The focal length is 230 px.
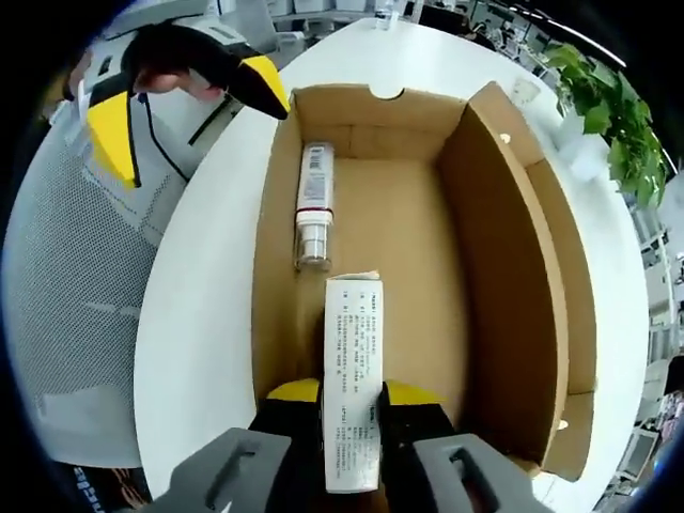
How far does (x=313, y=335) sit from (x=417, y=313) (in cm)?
8.2

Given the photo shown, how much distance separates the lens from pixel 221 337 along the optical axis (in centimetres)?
15.9

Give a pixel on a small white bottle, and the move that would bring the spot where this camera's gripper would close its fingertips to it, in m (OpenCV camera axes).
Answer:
(313,202), offset (-0.041, -0.110, 0.037)

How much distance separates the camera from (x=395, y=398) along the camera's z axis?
8.5 cm

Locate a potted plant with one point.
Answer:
(604, 97)

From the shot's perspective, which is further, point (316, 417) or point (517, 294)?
point (517, 294)

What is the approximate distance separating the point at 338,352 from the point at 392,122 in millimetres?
192

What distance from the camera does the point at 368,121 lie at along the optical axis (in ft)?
0.553

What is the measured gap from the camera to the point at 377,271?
0.592 ft

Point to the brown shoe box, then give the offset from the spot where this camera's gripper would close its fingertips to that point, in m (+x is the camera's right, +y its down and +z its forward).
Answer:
(491, 215), offset (0.095, -0.100, 0.018)

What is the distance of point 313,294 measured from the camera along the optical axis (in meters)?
0.173

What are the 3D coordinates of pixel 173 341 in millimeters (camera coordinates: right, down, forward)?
(-164, 62, 153)

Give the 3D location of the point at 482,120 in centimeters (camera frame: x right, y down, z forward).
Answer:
(10.8, -12.8, 13.2)

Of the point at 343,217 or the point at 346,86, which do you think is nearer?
the point at 346,86

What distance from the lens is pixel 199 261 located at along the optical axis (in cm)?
17.6

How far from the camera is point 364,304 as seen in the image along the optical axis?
0.104m

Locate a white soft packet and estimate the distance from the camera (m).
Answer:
[352,354], 0.098 m

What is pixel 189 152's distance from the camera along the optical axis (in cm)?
20.3

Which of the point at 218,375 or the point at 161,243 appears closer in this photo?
the point at 218,375

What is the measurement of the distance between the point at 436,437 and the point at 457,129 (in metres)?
0.232

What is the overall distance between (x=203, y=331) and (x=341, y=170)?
198mm
